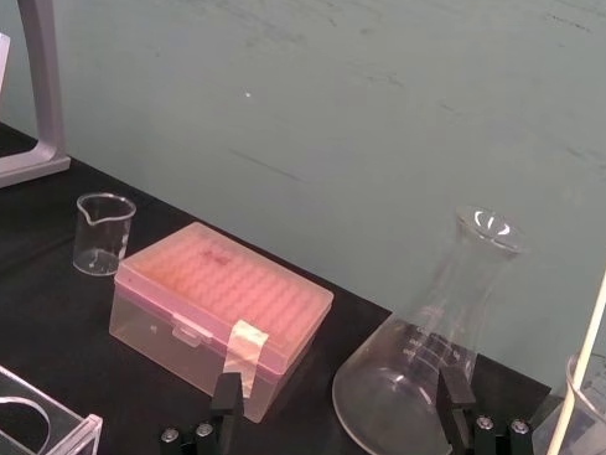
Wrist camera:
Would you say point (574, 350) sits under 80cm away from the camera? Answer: Yep
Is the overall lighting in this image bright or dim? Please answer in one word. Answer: Dim
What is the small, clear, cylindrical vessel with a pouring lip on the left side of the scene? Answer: A small beaker
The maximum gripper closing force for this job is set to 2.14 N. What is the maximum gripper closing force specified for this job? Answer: The maximum gripper closing force is 2.14 N.
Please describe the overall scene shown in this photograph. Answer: Several pieces of laboratory equipment stand on a black surface in front of a plain grey-green wall. Clear vessels and a lidded plastic box are visible, along with parts of other items at the edges. Two dark gripper fingers extend into view from the bottom.
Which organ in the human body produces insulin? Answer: The pancreas
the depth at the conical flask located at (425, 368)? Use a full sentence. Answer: The estimated depth of the conical flask located at (425, 368) from the camera is 27.2cm.
